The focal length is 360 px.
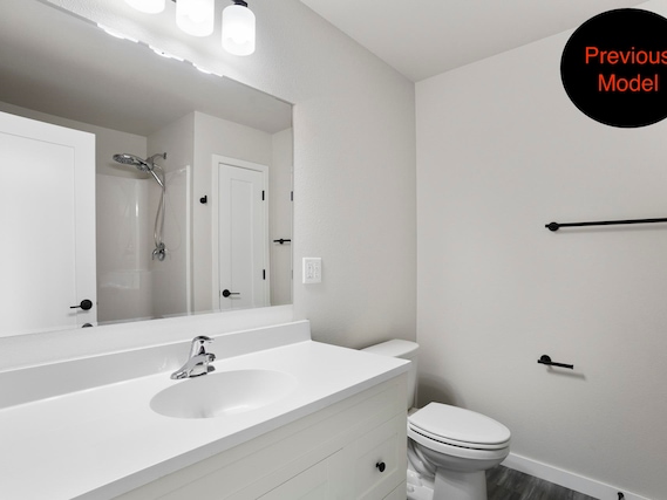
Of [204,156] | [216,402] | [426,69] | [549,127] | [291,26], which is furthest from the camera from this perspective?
[426,69]

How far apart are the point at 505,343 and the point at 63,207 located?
205 cm

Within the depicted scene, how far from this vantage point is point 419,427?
153cm

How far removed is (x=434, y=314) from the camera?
2.25 meters

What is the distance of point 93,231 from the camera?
3.36 ft

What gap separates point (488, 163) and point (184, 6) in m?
1.64

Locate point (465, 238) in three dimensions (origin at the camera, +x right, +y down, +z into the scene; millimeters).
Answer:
(775, -69, 2120)

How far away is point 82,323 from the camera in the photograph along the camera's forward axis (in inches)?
39.3

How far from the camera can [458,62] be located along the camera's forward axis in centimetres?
210

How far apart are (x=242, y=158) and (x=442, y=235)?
1.32 meters

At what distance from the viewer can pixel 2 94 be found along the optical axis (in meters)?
0.90

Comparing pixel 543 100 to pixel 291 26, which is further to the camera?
pixel 543 100

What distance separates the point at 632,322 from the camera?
1.63 metres

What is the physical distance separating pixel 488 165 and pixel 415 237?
1.95 ft

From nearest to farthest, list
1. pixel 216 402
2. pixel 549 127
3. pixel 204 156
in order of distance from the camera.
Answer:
pixel 216 402 → pixel 204 156 → pixel 549 127

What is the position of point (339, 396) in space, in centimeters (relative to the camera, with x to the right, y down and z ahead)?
(1, 38, 92)

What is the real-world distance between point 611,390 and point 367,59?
2.03 metres

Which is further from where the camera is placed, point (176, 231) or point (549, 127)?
point (549, 127)

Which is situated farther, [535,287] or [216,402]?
[535,287]

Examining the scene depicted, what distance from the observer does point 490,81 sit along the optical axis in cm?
203

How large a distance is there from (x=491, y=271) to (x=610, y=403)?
0.79 m

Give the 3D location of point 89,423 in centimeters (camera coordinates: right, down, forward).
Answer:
(-51, 36, 75)

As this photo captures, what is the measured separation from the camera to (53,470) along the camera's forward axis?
0.58 m
